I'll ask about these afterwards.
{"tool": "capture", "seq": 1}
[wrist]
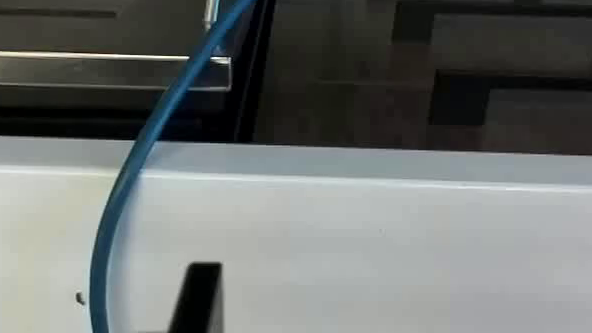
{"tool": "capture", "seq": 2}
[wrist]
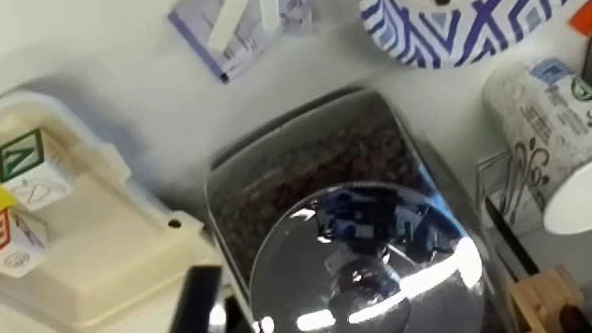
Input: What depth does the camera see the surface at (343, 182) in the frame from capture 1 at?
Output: 35.6 centimeters.
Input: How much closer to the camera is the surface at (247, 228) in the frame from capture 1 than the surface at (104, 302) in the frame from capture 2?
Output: 19.0 centimeters.
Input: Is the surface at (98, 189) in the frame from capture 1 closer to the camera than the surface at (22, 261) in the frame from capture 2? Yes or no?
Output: Yes.
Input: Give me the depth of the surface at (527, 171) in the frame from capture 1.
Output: 36.7 centimeters.
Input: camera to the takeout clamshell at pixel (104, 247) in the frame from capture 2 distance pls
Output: 52.7 centimeters.
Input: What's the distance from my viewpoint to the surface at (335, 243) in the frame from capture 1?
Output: 37.0 centimeters.
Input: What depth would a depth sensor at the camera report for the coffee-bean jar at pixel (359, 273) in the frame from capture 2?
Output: 42.3 centimeters.
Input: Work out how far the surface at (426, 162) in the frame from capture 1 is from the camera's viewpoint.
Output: 37.2 centimeters.
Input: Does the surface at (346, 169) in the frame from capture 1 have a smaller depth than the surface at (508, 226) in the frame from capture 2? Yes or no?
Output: Yes.
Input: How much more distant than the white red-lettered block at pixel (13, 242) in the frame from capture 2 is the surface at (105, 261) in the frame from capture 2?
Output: 9.0 centimeters.
